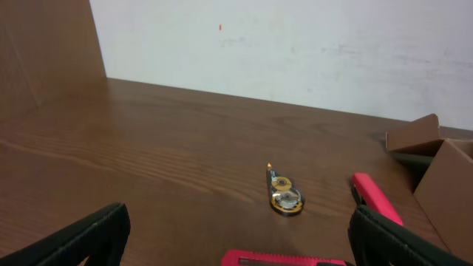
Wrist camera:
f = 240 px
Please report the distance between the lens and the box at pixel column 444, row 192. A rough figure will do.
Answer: I'd say 295 mm.
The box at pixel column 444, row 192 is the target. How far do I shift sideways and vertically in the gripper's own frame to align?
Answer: Shift 257 mm right and 123 mm down.
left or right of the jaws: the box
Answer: Easy: right.
